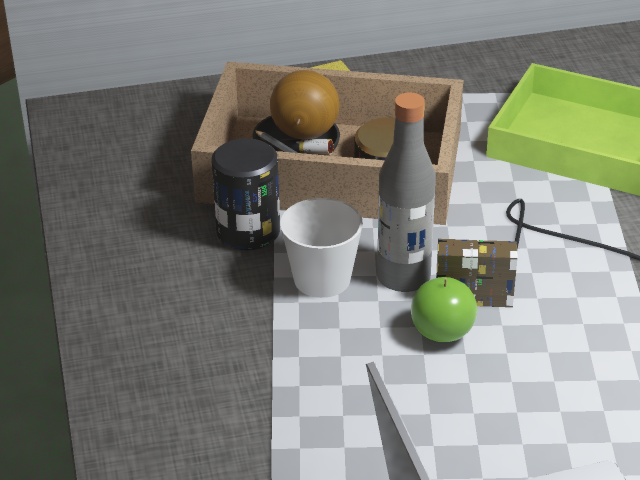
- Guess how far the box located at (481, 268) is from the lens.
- About 1.55 metres.
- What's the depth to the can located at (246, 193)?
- About 1.61 metres.
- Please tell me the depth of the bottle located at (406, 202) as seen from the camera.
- About 1.53 metres.
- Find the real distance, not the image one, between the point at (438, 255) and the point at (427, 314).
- About 0.07 metres.
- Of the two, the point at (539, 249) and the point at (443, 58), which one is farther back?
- The point at (443, 58).
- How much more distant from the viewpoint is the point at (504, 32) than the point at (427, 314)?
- About 0.74 metres.
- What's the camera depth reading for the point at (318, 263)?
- About 1.56 metres.
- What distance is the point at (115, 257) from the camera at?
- About 1.66 metres.
